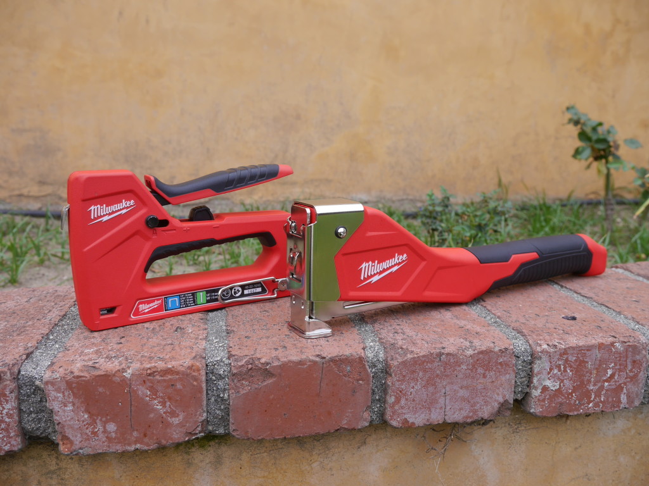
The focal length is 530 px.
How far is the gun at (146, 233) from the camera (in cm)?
44.5
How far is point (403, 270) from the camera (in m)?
0.458
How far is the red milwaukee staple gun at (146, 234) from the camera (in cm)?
44.5
